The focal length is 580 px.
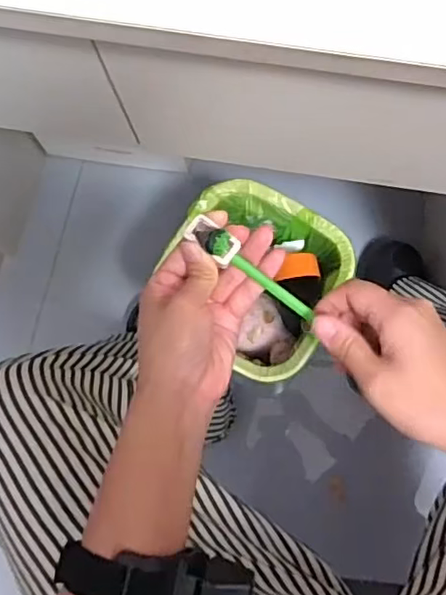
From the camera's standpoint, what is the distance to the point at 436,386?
33.3cm

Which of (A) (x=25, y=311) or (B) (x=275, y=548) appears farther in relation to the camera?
(A) (x=25, y=311)

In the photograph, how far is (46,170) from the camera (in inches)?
40.64

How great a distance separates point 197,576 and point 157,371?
0.118 metres

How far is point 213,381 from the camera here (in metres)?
0.380

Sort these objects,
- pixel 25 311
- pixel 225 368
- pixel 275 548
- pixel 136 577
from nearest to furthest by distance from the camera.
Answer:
pixel 136 577
pixel 225 368
pixel 275 548
pixel 25 311

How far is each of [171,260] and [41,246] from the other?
71.8 cm

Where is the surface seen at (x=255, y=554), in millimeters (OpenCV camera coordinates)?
(30, 205, 519)

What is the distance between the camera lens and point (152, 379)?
365 mm

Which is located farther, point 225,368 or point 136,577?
point 225,368

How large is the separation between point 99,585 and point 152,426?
8.3 centimetres

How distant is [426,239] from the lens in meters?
1.019

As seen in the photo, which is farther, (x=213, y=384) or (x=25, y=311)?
(x=25, y=311)

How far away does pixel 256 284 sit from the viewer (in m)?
0.393

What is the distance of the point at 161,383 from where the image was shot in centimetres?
36.4

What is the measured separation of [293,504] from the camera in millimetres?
1716

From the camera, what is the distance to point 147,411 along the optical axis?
364mm

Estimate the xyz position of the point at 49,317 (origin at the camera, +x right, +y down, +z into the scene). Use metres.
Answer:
(-0.296, 0.026, 1.065)

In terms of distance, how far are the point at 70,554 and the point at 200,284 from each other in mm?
168

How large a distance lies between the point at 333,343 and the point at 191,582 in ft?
0.516

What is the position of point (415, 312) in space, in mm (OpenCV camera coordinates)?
(116, 8, 346)

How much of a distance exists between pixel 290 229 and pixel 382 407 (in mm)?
469

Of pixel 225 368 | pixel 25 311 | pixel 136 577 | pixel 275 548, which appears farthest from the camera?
pixel 25 311
